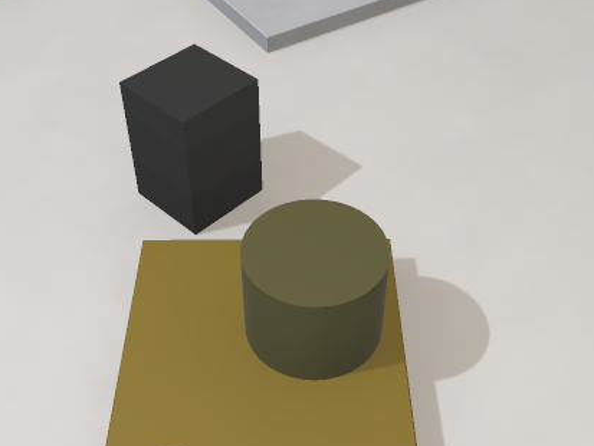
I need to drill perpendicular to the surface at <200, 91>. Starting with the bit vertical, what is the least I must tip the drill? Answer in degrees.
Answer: 0
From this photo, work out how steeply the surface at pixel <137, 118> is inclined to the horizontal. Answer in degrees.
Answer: 90
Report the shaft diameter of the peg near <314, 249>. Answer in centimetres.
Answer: 3.8
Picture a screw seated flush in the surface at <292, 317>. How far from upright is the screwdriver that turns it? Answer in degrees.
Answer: 90
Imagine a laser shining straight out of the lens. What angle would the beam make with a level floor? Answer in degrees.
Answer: 44
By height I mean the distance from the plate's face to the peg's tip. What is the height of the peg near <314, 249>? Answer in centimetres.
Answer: 2.9
